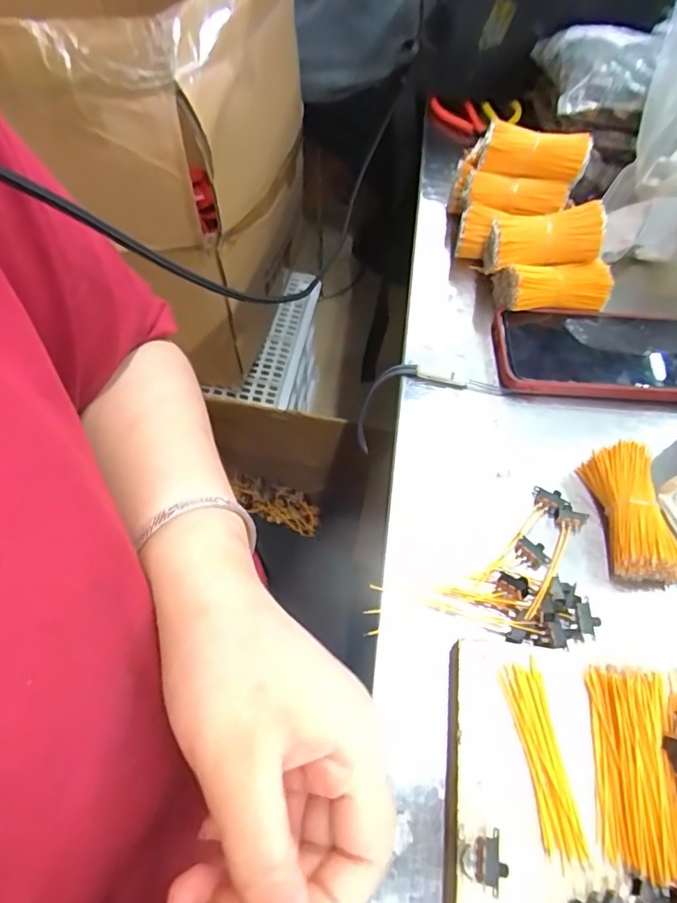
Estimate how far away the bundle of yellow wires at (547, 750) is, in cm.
23.9
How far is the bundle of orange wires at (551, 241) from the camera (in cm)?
41.4
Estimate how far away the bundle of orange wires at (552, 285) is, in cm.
41.4
